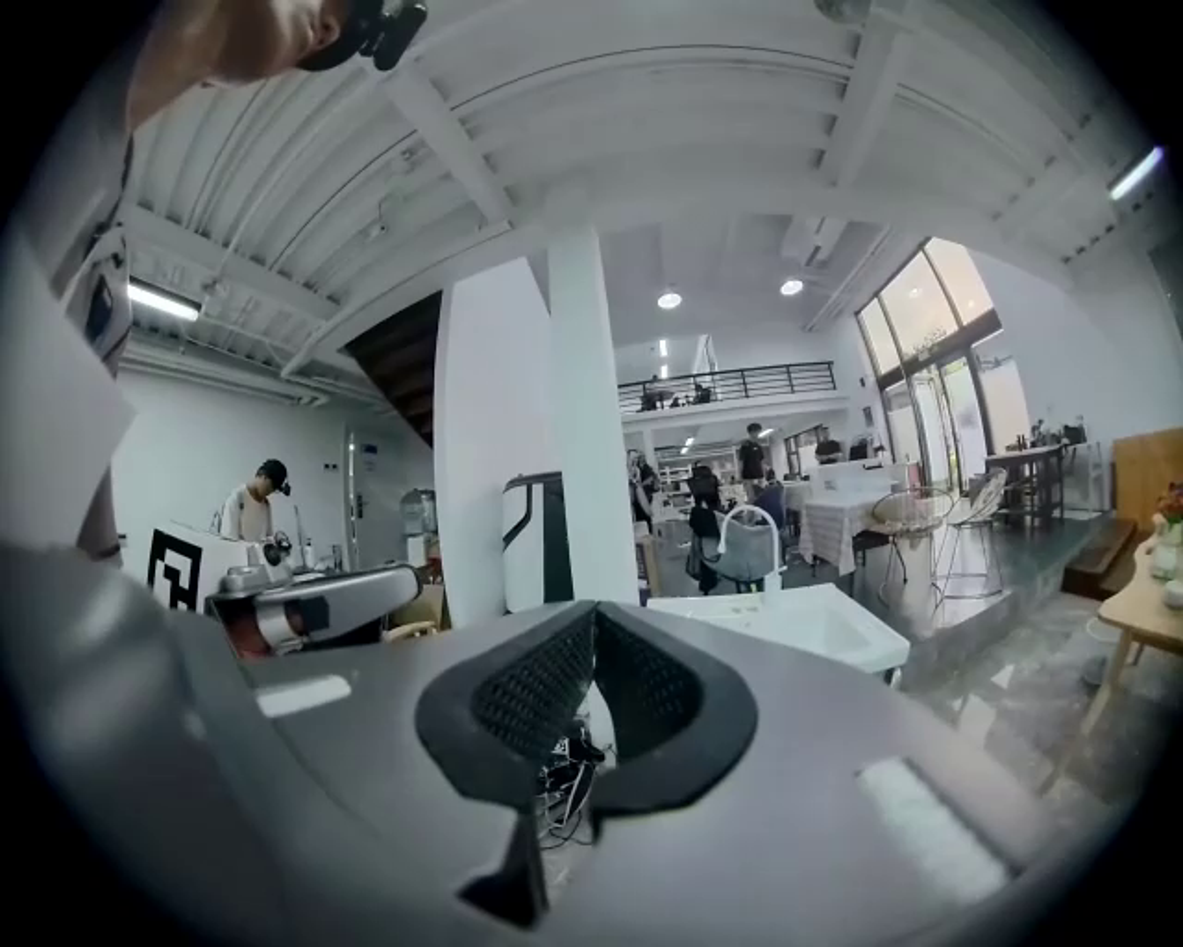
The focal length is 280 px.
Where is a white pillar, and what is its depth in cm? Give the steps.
Pixel: (588, 439)
Opposite edges: (552, 401), (617, 394)
Apparent size = sqrt((617 - 552)^2 + (401 - 394)^2) = 65 px
Real size ≈ 24.5 cm
Distance from the camera = focal length * real size / apparent size = 280 * 24.5 / 65 = 105.5 cm
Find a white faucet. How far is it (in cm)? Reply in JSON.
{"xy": [773, 578], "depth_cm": 82.9}
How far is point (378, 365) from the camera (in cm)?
223.7
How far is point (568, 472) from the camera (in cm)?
101.4
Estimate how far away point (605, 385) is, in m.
1.003
